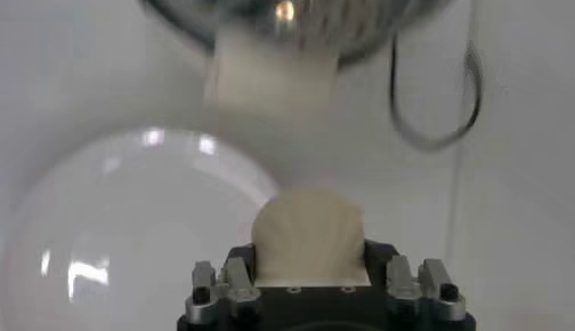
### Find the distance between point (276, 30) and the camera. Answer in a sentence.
I'd estimate 31.5 centimetres.

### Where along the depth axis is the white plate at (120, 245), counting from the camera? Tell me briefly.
Around 41.5 centimetres.

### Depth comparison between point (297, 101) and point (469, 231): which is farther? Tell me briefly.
Point (469, 231), by depth.

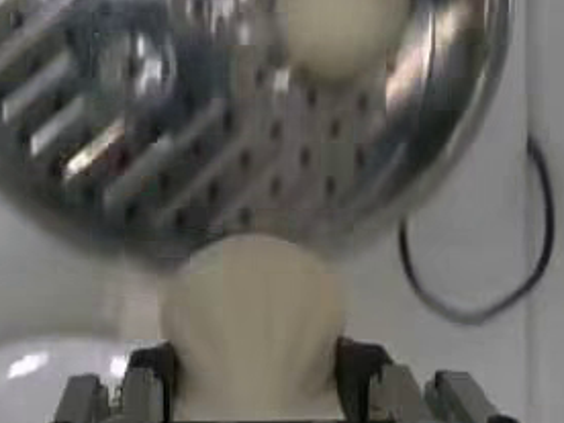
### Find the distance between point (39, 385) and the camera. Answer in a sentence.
I'd estimate 46.6 centimetres.

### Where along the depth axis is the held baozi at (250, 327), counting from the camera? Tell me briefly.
Around 22.8 centimetres.

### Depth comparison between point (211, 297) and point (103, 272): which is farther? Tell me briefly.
Point (103, 272), by depth.

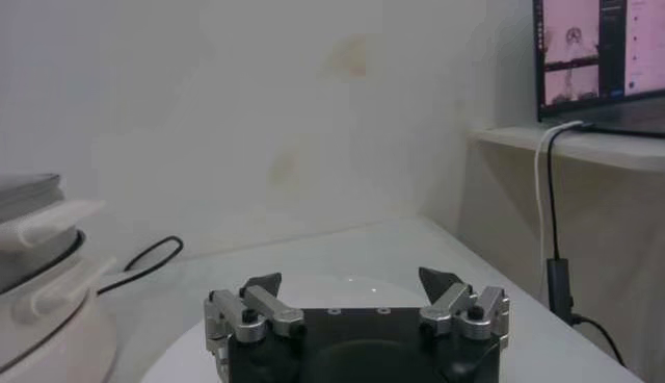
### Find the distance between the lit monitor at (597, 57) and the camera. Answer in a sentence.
I'd estimate 62.1 centimetres.

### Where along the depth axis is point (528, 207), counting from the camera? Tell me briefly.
Around 77.3 centimetres.

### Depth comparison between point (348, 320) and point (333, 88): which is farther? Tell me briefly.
Point (333, 88), by depth.

